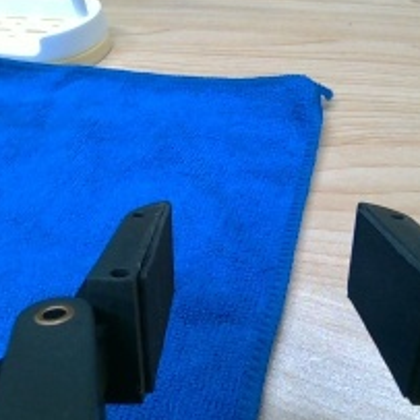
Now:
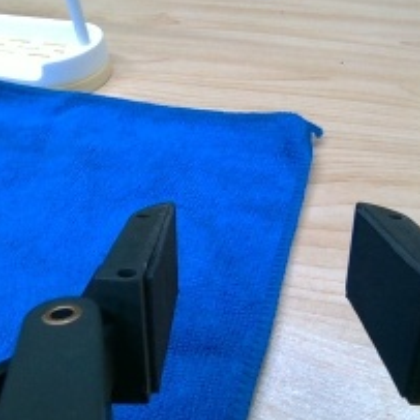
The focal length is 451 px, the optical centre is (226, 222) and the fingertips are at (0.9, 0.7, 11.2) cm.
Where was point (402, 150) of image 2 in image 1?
[417, 109]
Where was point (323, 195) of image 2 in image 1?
[336, 158]
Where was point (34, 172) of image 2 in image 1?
[35, 148]
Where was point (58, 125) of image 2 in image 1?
[59, 99]
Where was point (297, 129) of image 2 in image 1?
[306, 92]
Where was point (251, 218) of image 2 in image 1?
[261, 183]
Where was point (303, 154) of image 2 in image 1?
[313, 116]
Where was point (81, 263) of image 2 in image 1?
[86, 236]
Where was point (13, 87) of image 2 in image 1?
[11, 64]
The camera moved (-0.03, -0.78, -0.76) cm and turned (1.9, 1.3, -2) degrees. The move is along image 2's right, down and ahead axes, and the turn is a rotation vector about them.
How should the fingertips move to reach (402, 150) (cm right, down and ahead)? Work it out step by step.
In image 1: (417, 109)
Lens distortion: small
Without the rotation = (417, 109) rotated by (-1.9, -1.3, 2) degrees = (407, 132)
Shift in y = 132 − 150 = -18 px
Pixels from centre = 132 − 222 = -90 px
Depth = (focal length × move down − pixels from centre × move ahead) ÷ shift = (451 × (-0.78) − (-90) × (-0.76)) ÷ (-18) = (-351.78 − 68.4) ÷ (-18) = -420.18 ÷ (-18) = 23.3 cm
Right of the camera = (x − centre x) × depth ÷ focal length = (402 − 226) × 23.3 ÷ 451 = 9.1 cm
Down from the camera = (y − centre y) × depth ÷ focal length = (150 − 222) × 23.3 ÷ 451 = -3.7 cm
Offset = (right, down, depth) − fingertips = (9.1, -3.7, 23.3) − (0.9, 0.7, 11.2) = (8.2, -4.4, 12.1) cm
Would the fingertips close on that exact spot? no
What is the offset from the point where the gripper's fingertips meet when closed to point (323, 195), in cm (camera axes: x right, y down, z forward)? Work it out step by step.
In image 1: (336, 158)
Lens distortion: small
Without the rotation = (336, 158) rotated by (-1.9, -1.3, 2) degrees = (327, 177)
Shift in y = 177 − 195 = -18 px
Pixels from centre = 177 − 222 = -45 px
Depth = (focal length × move down − pixels from centre × move ahead) ÷ shift = (451 × (-0.78) − (-45) × (-0.76)) ÷ (-18) = (-351.78 − 34.2) ÷ (-18) = -385.98 ÷ (-18) = 21.4 cm
Right of the camera = (x − centre x) × depth ÷ focal length = (323 − 226) × 21.4 ÷ 451 = 4.6 cm
Down from the camera = (y − centre y) × depth ÷ focal length = (195 − 222) × 21.4 ÷ 451 = -1.3 cm
Offset = (right, down, depth) − fingertips = (4.6, -1.3, 21.4) − (0.9, 0.7, 11.2) = (3.7, -2.0, 10.2) cm
Would the fingertips close on that exact spot? no
